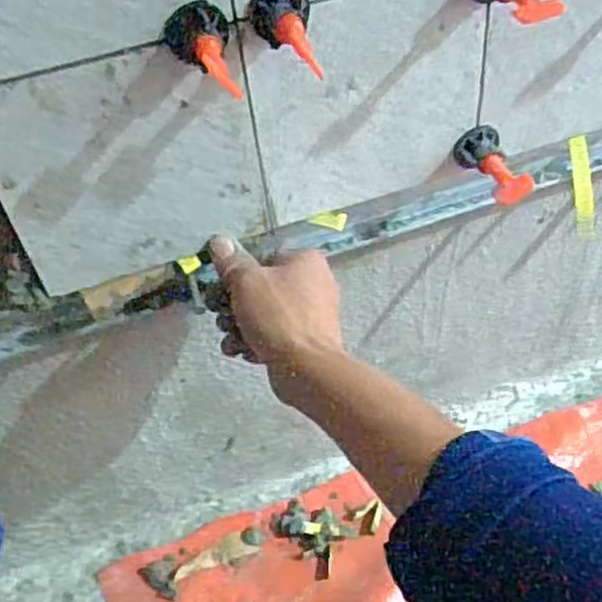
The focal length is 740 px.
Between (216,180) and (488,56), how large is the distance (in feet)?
0.611

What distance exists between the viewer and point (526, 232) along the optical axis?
0.633 m

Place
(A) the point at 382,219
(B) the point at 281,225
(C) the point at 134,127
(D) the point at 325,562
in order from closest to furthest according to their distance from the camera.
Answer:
(C) the point at 134,127 → (B) the point at 281,225 → (A) the point at 382,219 → (D) the point at 325,562

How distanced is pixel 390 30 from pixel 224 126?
111 millimetres

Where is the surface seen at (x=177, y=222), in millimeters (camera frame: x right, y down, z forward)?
(-77, -50, 463)

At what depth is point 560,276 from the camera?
699 mm

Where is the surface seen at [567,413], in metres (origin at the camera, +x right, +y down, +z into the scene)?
(0.288, 0.121, 0.800)

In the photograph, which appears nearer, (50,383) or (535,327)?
(50,383)

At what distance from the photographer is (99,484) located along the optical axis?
68.2cm

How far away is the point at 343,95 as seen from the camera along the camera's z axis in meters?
0.440

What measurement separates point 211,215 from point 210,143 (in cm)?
5.3

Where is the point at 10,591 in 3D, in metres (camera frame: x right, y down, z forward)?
(-0.282, 0.282, 0.734)

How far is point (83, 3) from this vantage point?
0.354m

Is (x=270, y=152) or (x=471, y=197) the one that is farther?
(x=471, y=197)

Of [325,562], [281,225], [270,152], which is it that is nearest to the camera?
[270,152]

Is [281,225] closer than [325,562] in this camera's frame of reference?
Yes

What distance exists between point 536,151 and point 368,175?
5.67 inches

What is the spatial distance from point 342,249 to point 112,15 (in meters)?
0.245

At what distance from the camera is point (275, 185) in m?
0.471

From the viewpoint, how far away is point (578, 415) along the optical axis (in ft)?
2.613

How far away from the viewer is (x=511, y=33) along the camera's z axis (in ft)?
1.461

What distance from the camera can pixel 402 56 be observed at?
43.6 cm

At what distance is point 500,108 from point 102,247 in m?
0.275
